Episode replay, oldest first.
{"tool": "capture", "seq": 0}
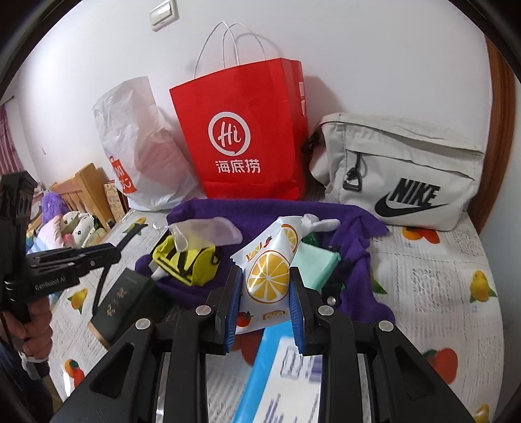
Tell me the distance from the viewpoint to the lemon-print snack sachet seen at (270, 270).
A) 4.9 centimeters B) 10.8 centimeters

B)

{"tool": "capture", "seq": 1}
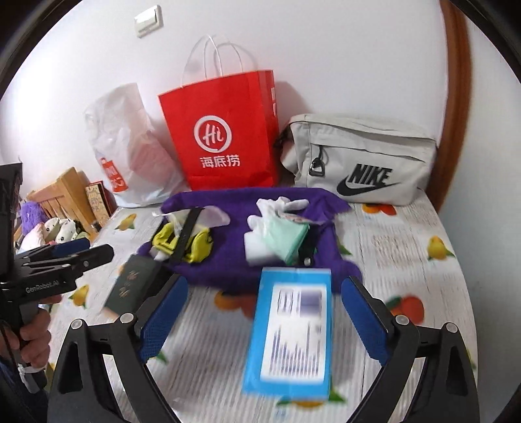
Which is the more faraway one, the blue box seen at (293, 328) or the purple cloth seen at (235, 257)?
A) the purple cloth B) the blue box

A)

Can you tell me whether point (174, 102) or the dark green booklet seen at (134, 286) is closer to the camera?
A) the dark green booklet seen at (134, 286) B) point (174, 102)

A)

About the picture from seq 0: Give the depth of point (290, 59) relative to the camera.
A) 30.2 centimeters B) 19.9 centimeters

A)

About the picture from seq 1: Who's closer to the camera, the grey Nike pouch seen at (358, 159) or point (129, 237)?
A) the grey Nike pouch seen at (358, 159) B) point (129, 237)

A)

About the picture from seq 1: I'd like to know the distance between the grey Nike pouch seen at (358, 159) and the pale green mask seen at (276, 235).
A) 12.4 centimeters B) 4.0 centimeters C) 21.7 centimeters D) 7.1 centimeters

C)

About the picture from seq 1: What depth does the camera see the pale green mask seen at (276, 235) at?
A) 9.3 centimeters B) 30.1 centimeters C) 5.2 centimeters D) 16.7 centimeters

B)

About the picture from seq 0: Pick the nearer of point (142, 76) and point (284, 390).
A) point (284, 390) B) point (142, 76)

A)

